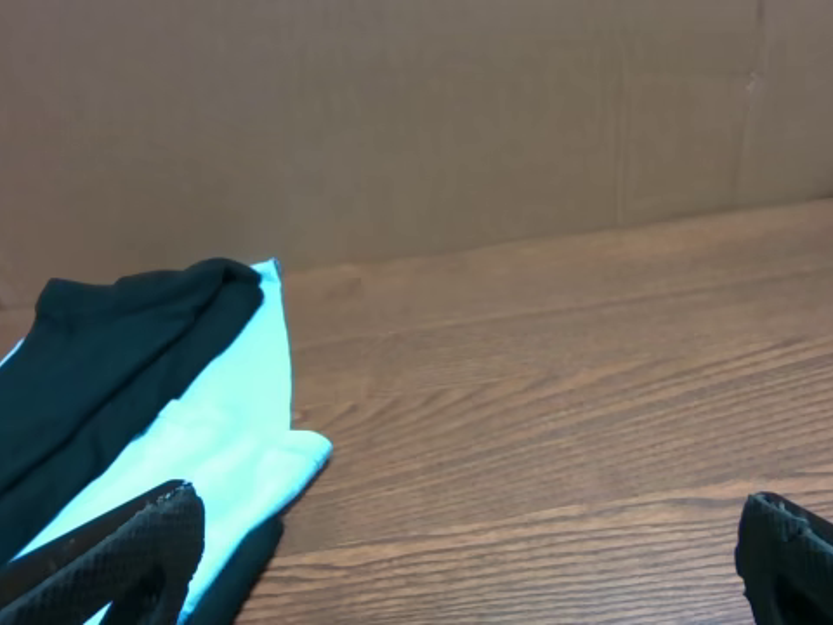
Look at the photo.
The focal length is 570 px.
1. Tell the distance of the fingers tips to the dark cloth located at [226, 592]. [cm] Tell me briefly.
Something like 23.3 centimetres.
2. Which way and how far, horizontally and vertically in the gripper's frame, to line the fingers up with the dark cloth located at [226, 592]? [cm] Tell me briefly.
You'd move 11.9 centimetres to the left and 16.6 centimetres down.
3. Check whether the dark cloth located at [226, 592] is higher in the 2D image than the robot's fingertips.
No.
